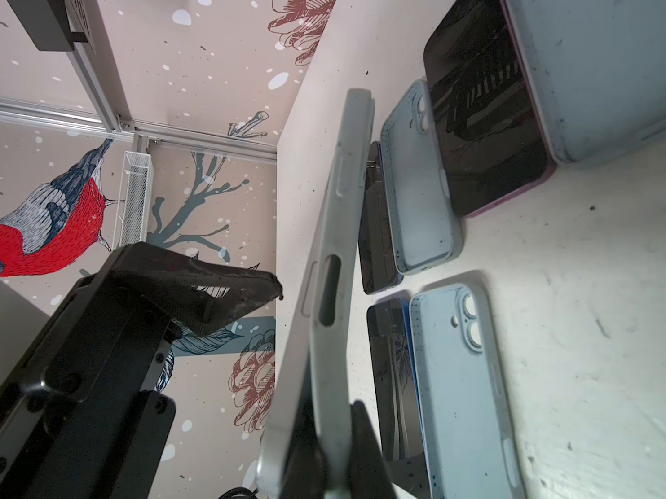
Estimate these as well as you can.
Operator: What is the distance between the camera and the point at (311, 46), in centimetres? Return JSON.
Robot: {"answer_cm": 58.5}
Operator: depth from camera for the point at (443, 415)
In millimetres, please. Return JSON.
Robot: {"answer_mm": 228}
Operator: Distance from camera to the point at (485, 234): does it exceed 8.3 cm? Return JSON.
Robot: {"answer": true}
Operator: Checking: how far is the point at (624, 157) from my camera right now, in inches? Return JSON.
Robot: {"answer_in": 5.2}
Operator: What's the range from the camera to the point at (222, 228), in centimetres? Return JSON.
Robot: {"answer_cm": 85.9}
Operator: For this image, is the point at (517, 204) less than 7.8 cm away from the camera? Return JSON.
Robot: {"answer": false}
